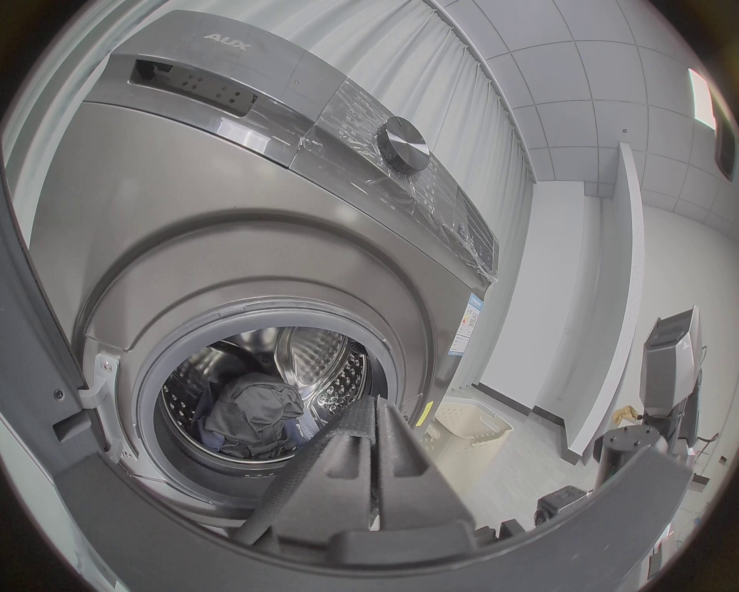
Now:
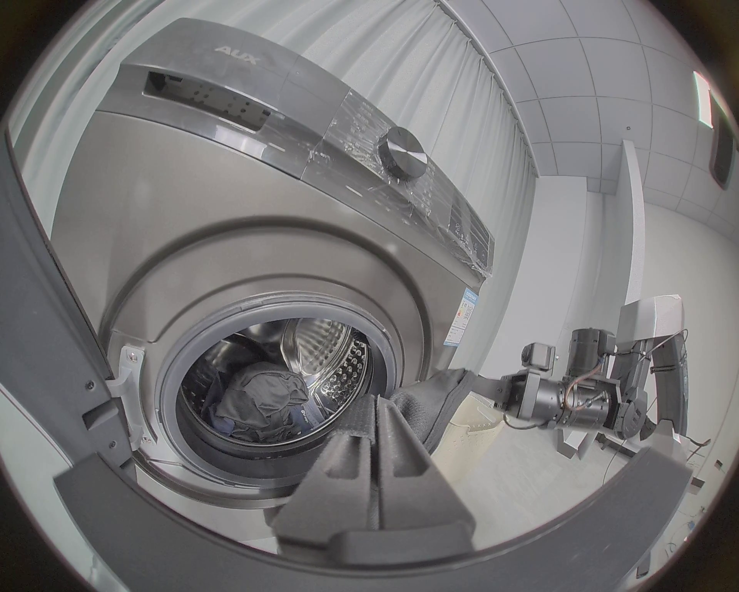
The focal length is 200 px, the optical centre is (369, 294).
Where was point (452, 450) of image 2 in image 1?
[456, 462]
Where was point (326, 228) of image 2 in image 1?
[318, 224]
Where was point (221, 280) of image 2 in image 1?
[200, 281]
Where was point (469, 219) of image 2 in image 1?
[473, 219]
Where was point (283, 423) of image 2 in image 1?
[276, 438]
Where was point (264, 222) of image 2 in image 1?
[249, 216]
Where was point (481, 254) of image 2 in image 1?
[486, 257]
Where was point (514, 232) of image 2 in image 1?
[513, 238]
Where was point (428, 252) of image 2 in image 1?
[432, 254]
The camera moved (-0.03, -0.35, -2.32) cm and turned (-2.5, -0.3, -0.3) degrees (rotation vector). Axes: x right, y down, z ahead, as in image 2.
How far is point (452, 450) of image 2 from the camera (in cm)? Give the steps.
Match in image 1: (456, 462)
Lens distortion: too large to triangulate
Estimated depth ≈ 54.4 cm
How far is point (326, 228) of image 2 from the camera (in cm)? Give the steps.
Match in image 1: (318, 224)
Lens distortion: small
With the camera's turn undone = (318, 224) rotated by (2.5, 0.3, 0.3) degrees = (319, 214)
Parallax in y = 214 − 228 = -14 px
Pixels from centre = 214 − 294 = -80 px
Depth = (focal length × move down − pixels from centre × move ahead) / parallax = (200 × (-0.35) − (-80) × (-2.32)) / (-14) = (-70 − 185.6) / (-14) = -255.6 / (-14) = 18.3 cm
